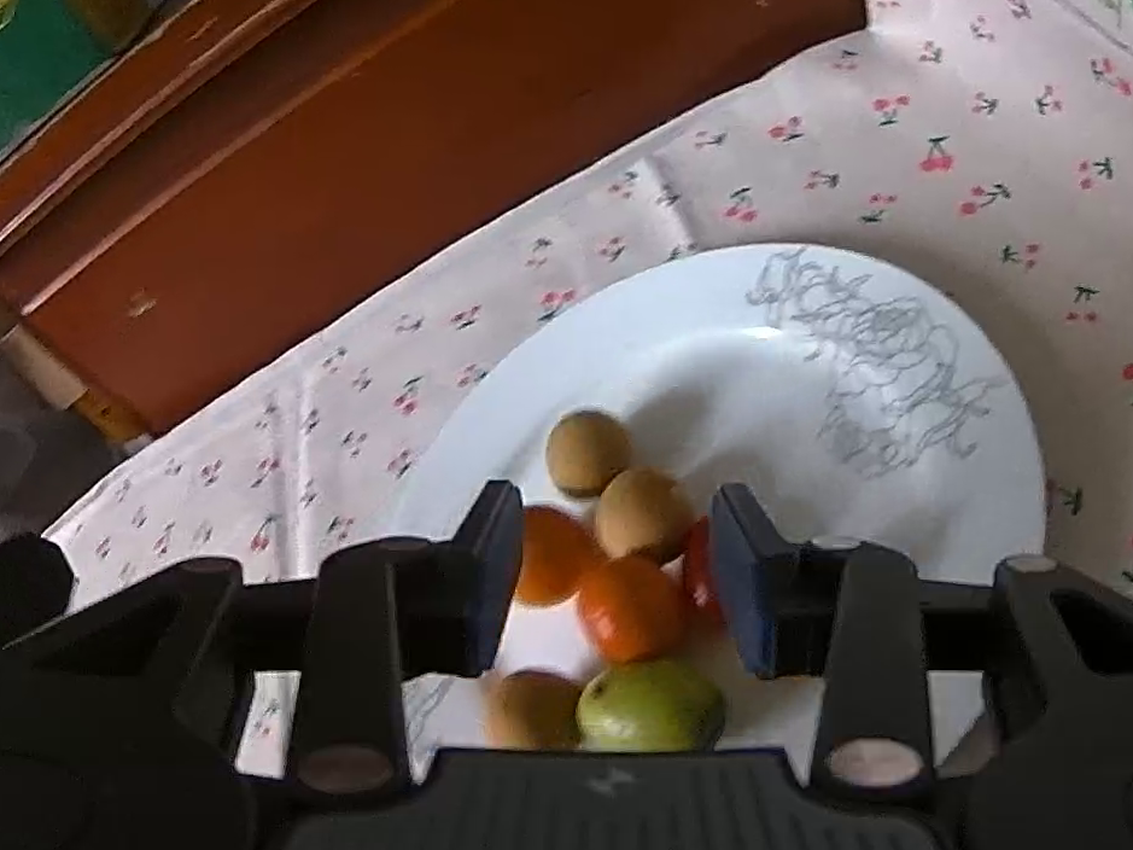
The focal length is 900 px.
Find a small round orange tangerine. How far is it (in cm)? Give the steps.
Pixel: (634, 607)
Opposite edges: (583, 627), (682, 590)
Apparent span = √((682 − 583)² + (627 − 590)²) = 106 px
Real span ≈ 2.7 cm
Distance = focal length × real span / apparent span = 900 × 2.7 / 106 = 22.9 cm
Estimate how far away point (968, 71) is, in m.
0.32
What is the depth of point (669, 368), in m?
0.30
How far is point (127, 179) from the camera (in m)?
0.35
